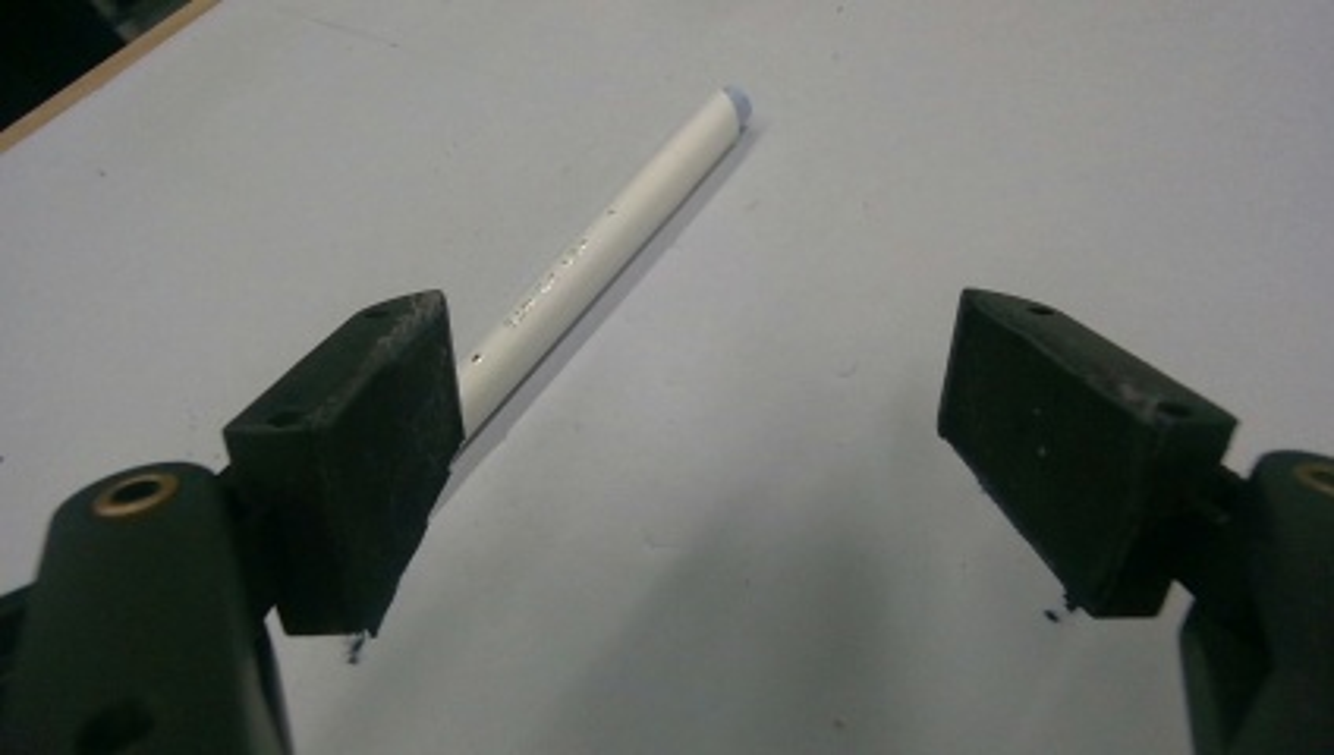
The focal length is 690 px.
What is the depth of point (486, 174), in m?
0.209
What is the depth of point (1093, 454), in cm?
7.7
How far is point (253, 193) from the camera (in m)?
0.237
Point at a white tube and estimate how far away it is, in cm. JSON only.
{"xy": [501, 360], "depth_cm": 15.3}
